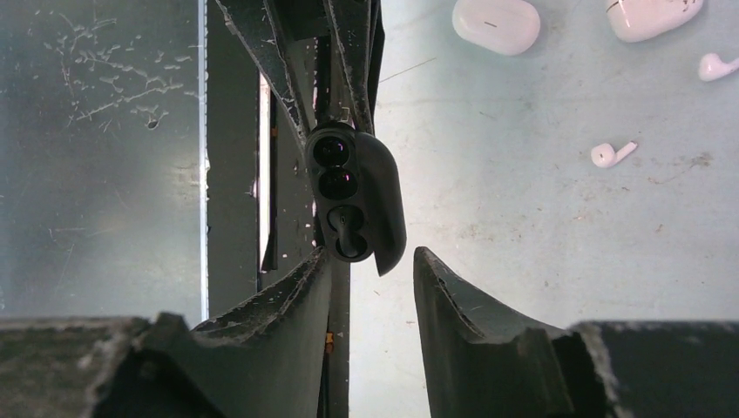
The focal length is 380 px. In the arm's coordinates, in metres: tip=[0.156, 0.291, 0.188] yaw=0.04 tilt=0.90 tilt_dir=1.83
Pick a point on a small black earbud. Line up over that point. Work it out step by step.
Small black earbud: pixel (349, 233)
Going straight down, the gripper lands at: (375, 252)
Gap right in the picture: about -0.012 m
Gap up in the picture: about 0.007 m
Picture right, in the arm's axes = (cos(yaw), sin(yaw)) = (cos(0.04), sin(0.04)) = (0.999, 0.040)
Picture up, in the arm's axes = (-sin(yaw), cos(yaw)) = (-0.040, 0.999)
Move = gap right * picture right + gap up * picture up = -0.012 * (0.999, 0.040) + 0.007 * (-0.040, 0.999) = (-0.012, 0.007) m
New position = tip + move = (0.156, 0.291) + (-0.012, 0.007) = (0.144, 0.298) m
Length of the move = sqrt((-0.012)^2 + 0.007^2) = 0.014 m
Lined up before moving (within 0.02 m)? 0.014 < 0.02, so yes
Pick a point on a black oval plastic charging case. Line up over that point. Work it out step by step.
Black oval plastic charging case: pixel (353, 196)
Going straight down, the gripper lands at: (375, 252)
Gap right in the picture: about -0.008 m
Gap up in the picture: about 0.023 m
Picture right, in the arm's axes = (cos(yaw), sin(yaw)) = (cos(0.04), sin(0.04)) = (0.999, 0.040)
Picture up, in the arm's axes = (-sin(yaw), cos(yaw)) = (-0.040, 0.999)
Move = gap right * picture right + gap up * picture up = -0.008 * (0.999, 0.040) + 0.023 * (-0.040, 0.999) = (-0.009, 0.023) m
New position = tip + move = (0.156, 0.291) + (-0.009, 0.023) = (0.147, 0.314) m
Length of the move = sqrt((-0.009)^2 + 0.023^2) = 0.025 m
Lined up before moving (within 0.02 m)? 0.025 >= 0.02, so no
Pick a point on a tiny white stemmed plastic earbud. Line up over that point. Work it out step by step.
Tiny white stemmed plastic earbud: pixel (612, 154)
Going straight down, the gripper lands at: (375, 252)
Gap right in the picture: about 0.136 m
Gap up in the picture: about 0.054 m
Picture right, in the arm's axes = (cos(yaw), sin(yaw)) = (cos(0.04), sin(0.04)) = (0.999, 0.040)
Picture up, in the arm's axes = (-sin(yaw), cos(yaw)) = (-0.040, 0.999)
Move = gap right * picture right + gap up * picture up = 0.136 * (0.999, 0.040) + 0.054 * (-0.040, 0.999) = (0.134, 0.059) m
New position = tip + move = (0.156, 0.291) + (0.134, 0.059) = (0.290, 0.350) m
Length of the move = sqrt(0.134^2 + 0.059^2) = 0.146 m
Lined up before moving (within 0.02 m)? 0.146 >= 0.02, so no
